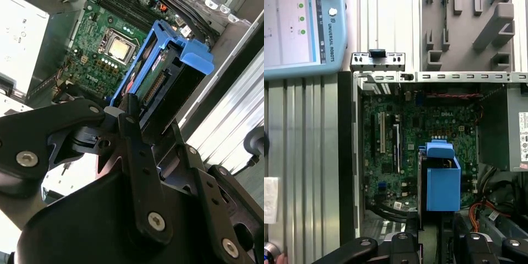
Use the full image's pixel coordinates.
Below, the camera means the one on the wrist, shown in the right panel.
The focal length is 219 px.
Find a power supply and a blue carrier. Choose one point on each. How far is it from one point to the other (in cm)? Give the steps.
Power supply: pixel (521, 137), depth ≈ 34.3 cm
Blue carrier: pixel (444, 184), depth ≈ 12.7 cm
Gap in the image plane ≈ 14.6 cm
Depth gap = 34.3 − 12.7 = 21.6 cm
Total distance = √(gap in the image plane² + depth gap²) = √(14.6² + 21.6²) = 26.1 cm
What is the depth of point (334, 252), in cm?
9.5
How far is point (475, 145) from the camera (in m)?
0.48
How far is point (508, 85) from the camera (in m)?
0.34
